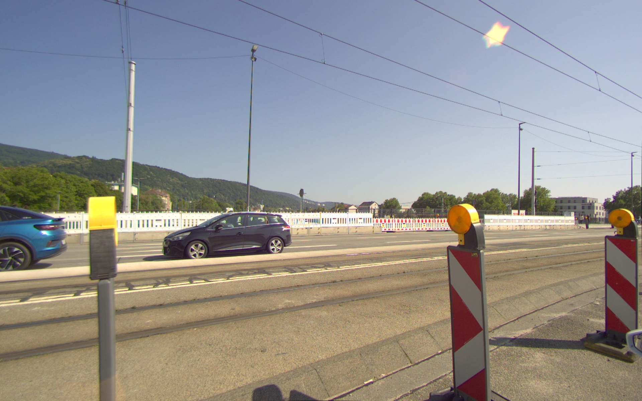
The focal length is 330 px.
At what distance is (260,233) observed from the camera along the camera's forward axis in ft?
36.2

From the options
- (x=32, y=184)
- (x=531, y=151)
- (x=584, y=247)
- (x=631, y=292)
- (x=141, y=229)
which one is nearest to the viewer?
(x=631, y=292)

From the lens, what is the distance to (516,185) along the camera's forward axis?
132 ft

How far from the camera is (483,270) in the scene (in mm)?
7227

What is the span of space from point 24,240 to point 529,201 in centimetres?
4751

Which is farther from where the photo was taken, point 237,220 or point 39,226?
point 237,220

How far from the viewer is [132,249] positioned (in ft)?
40.3

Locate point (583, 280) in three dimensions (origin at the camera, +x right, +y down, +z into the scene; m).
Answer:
(5.04, 1.45, 6.37)

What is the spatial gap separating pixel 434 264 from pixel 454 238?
595cm

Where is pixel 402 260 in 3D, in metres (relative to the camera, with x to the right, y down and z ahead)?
(1.98, 1.39, 8.22)

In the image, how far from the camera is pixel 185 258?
28.2 ft

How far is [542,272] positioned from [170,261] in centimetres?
848

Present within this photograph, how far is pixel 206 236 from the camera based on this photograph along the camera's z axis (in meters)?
10.1

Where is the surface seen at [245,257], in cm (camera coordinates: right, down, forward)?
(-211, 144, 896)

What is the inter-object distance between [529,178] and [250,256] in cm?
4350

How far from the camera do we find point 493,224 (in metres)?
31.3

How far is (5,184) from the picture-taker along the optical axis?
53.9 m

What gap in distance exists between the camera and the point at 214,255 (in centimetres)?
926

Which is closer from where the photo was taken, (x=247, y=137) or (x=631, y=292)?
(x=631, y=292)

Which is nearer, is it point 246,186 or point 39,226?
point 39,226

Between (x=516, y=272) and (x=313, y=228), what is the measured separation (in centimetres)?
1555

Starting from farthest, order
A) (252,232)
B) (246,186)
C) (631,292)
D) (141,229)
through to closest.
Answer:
(246,186) > (141,229) > (252,232) > (631,292)

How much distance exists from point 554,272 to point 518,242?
25.7ft
